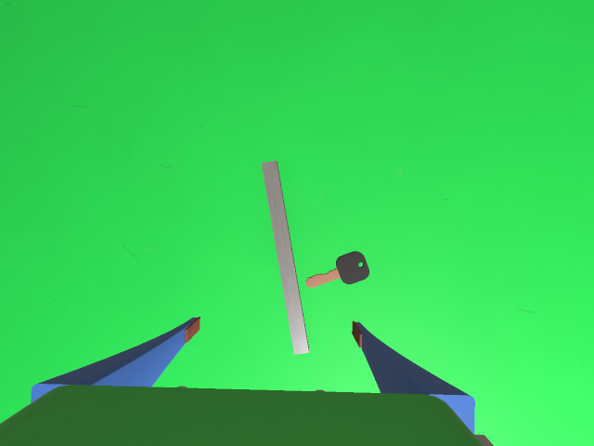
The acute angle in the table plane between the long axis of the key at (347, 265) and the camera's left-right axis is 20°.
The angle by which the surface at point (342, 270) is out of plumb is 88°.
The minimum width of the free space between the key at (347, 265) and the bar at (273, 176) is 0.2 inches.
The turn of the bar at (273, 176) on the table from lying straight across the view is 80°.
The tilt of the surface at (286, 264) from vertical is 90°.
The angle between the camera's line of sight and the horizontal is 86°.
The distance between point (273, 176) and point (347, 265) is 3.3 inches.
